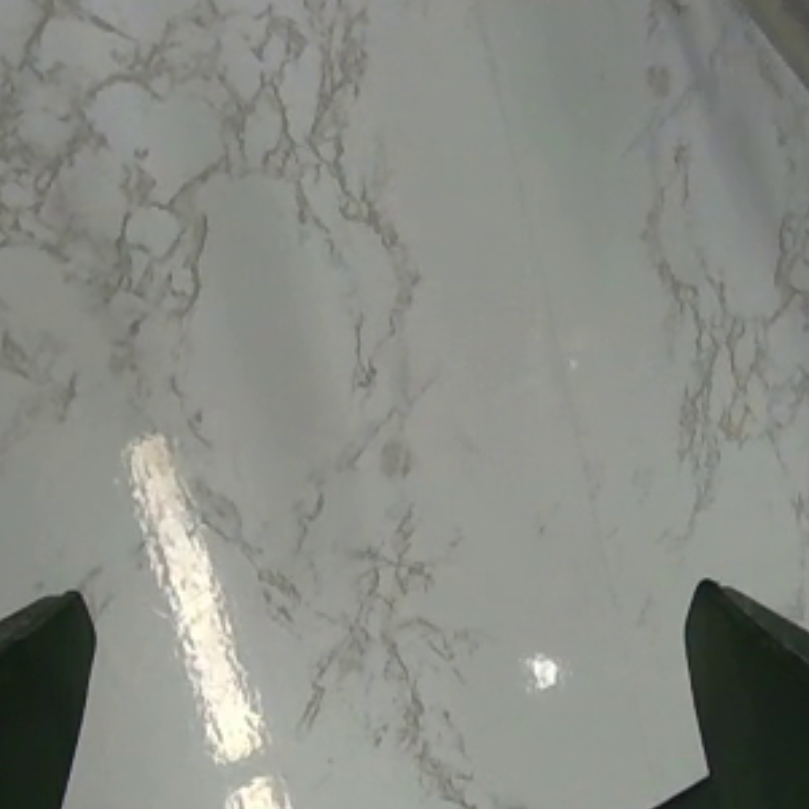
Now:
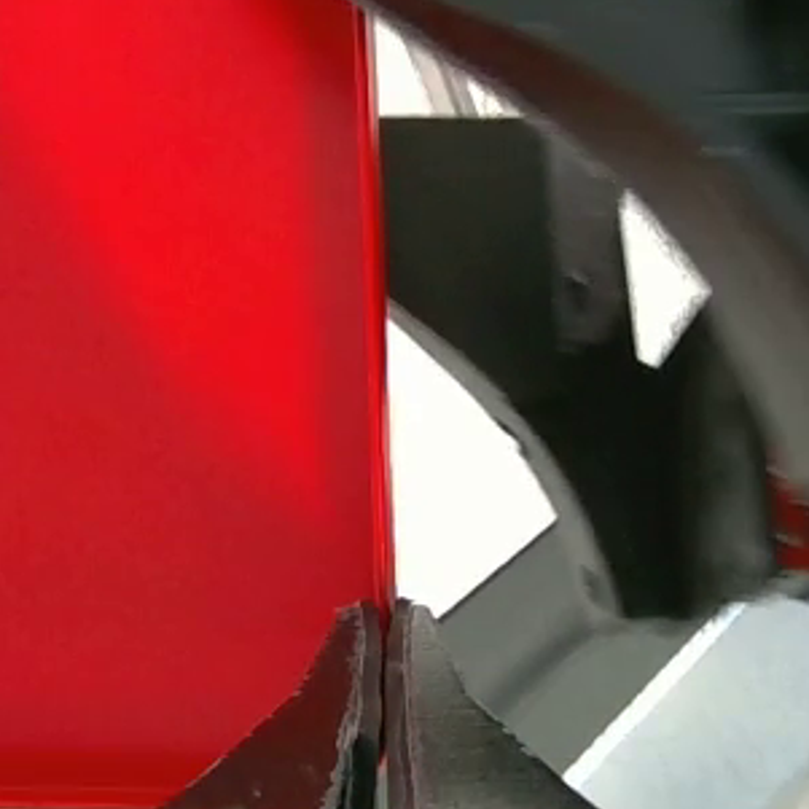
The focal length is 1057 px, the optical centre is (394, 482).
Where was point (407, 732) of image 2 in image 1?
on the gripper
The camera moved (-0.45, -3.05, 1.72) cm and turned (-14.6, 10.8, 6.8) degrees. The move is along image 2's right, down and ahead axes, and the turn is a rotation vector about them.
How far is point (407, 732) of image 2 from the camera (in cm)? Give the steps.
Same point in image 1: it moves with the camera, so can't triangulate
Depth: about 9.3 cm
